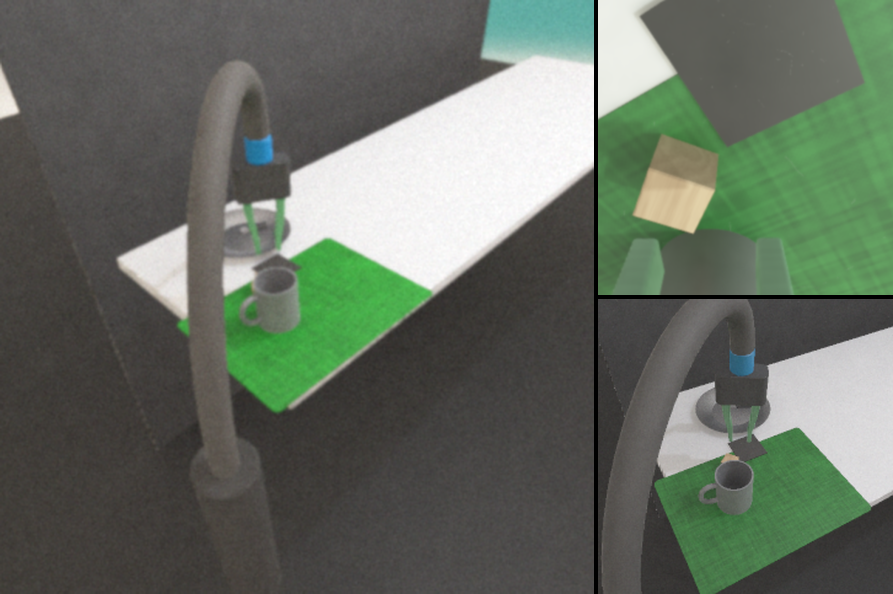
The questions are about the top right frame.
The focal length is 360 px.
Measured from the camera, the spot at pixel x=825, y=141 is 0.179 meters away.
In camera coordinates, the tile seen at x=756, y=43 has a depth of 0.150 meters.
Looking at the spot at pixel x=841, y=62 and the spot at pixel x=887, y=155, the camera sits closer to the spot at pixel x=841, y=62.
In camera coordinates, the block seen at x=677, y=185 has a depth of 0.155 meters.
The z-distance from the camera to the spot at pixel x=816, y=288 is 0.243 meters.
